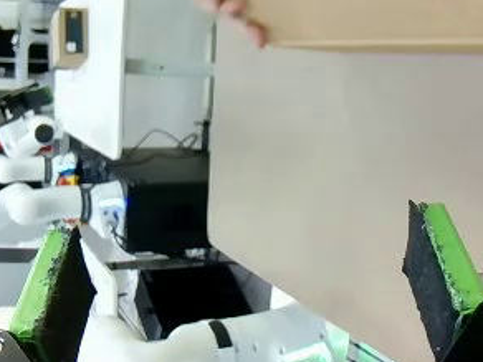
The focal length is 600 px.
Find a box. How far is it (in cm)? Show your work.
Location: (71, 20)
Edge pixels: (69, 9), (69, 68)
Span in the image = 68 - 9 = 59 px
True span: about 20.7 cm
Depth = focal length * true span / span in the image = 600 * 20.7 / 59 = 210.5 cm
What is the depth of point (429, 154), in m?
0.571
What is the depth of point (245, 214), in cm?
91.2
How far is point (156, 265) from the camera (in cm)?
239.1
